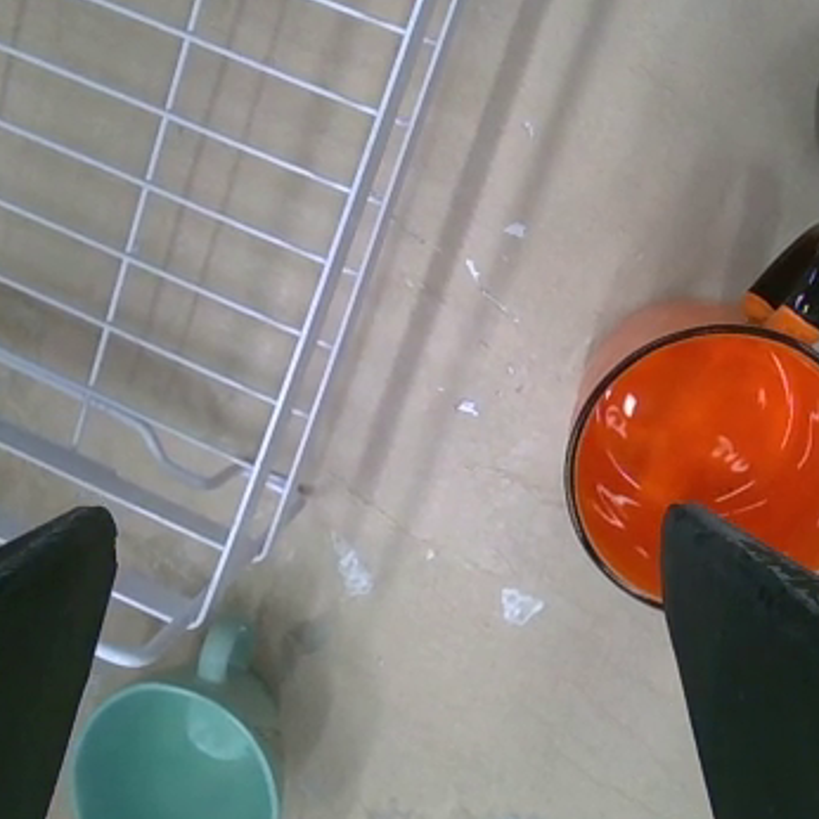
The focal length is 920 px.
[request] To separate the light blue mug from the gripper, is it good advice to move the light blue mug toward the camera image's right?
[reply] No.
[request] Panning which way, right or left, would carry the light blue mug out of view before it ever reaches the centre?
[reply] Right.
